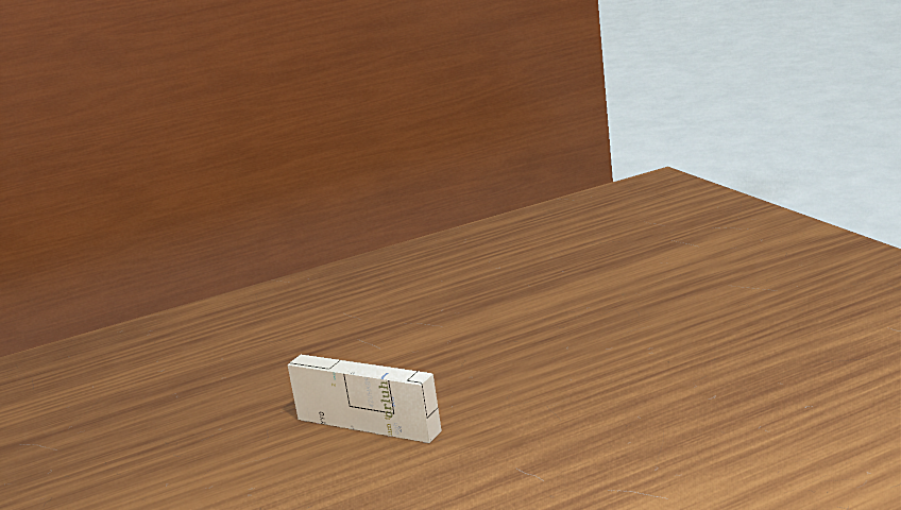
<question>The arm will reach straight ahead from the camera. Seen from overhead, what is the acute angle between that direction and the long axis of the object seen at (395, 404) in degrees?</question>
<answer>58</answer>
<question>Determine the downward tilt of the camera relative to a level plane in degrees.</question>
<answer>21</answer>
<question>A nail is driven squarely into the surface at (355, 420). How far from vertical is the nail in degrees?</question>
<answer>90</answer>
